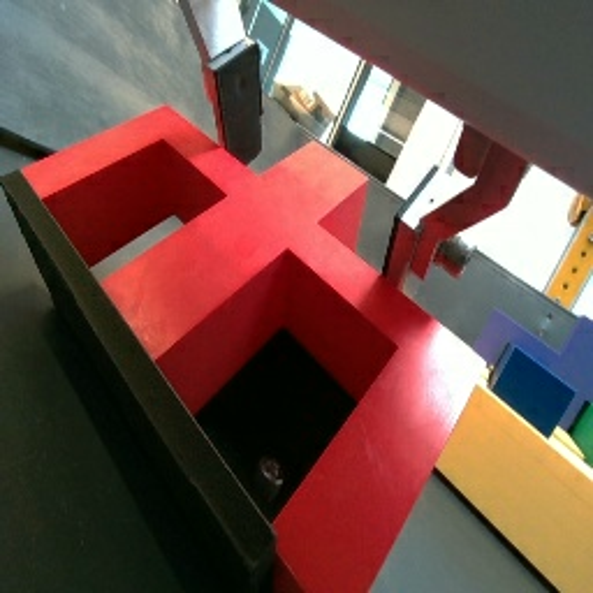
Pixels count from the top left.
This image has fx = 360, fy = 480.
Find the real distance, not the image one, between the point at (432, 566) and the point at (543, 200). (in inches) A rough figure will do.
22 in

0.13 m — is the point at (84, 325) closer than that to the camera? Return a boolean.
true

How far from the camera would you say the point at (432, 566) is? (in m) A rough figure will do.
0.16 m

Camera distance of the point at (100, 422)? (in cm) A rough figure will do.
11 cm

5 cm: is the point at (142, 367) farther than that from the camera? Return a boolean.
true

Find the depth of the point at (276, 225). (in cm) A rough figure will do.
13 cm

